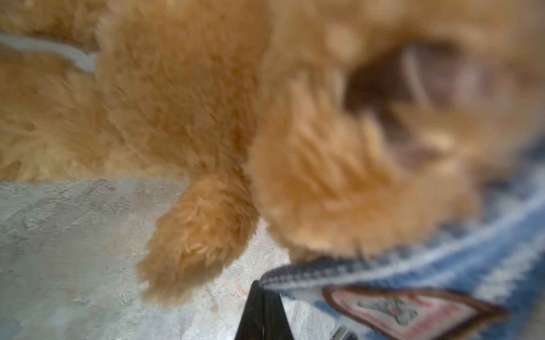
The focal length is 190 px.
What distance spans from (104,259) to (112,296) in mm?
34

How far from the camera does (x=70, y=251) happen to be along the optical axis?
0.571ft

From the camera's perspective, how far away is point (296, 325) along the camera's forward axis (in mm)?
299

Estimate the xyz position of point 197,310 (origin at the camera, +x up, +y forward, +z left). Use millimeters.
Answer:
(-141, 221, 76)

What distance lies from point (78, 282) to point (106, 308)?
3.4 centimetres

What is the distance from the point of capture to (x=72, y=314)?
0.16m

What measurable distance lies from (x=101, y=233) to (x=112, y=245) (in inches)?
0.64

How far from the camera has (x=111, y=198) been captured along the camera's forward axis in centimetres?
20.8

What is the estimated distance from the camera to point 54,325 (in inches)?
6.06

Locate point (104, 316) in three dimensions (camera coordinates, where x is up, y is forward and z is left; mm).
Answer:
(-116, 174, 145)

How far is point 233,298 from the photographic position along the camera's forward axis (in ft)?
0.83

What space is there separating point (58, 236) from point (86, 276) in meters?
0.04

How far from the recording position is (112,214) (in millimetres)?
203

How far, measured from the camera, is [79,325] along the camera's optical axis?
16.2 cm

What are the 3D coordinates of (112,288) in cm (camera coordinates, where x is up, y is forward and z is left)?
(-9.7, 18.4, 14.5)

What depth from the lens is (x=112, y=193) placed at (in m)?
0.21

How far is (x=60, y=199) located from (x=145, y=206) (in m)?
0.07
